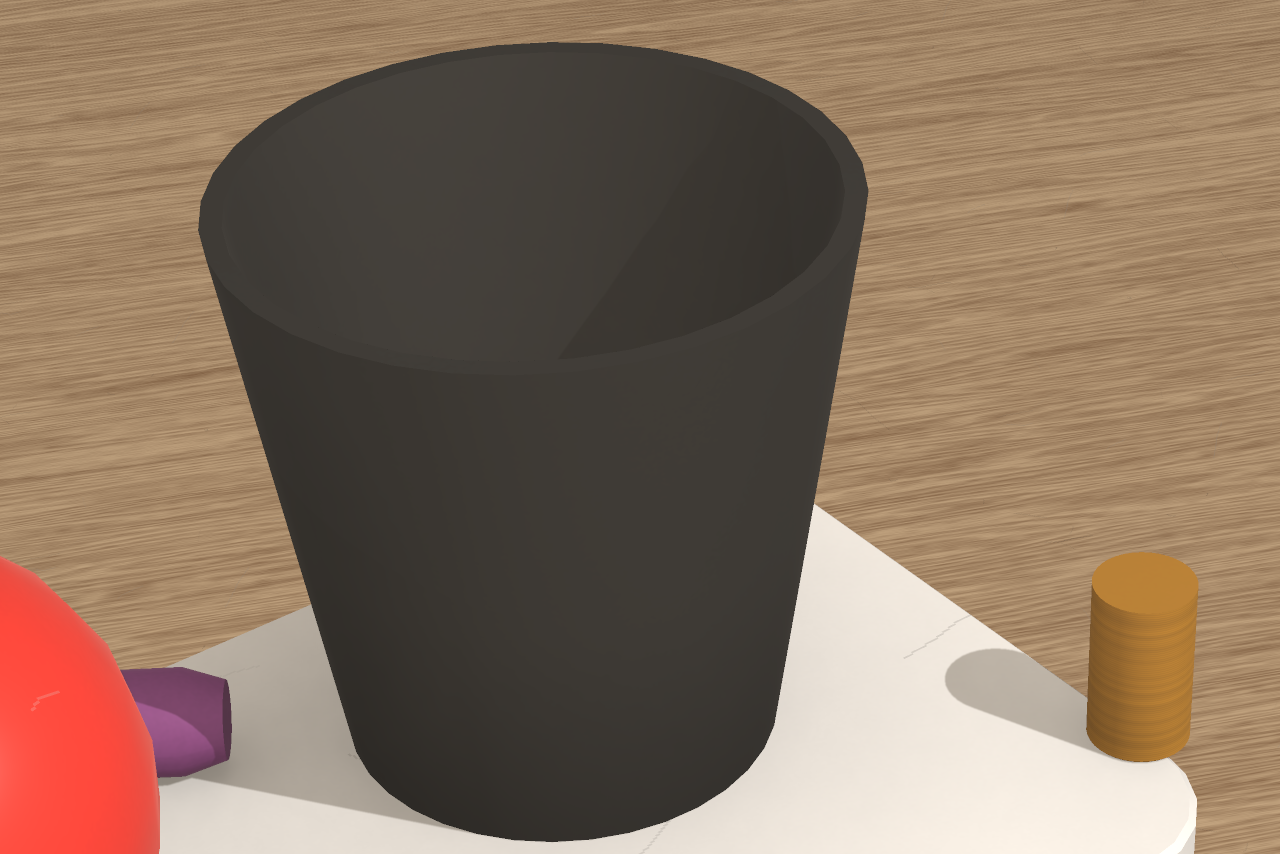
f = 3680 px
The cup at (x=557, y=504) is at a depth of 45 cm.
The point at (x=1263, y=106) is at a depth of 318 cm.
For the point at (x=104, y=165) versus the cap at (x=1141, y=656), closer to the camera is the cap at (x=1141, y=656).
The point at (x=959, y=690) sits 52 cm from the camera.
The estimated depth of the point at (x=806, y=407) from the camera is 47 cm.
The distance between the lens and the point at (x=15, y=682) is 43 cm.
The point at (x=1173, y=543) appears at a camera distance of 264 cm.
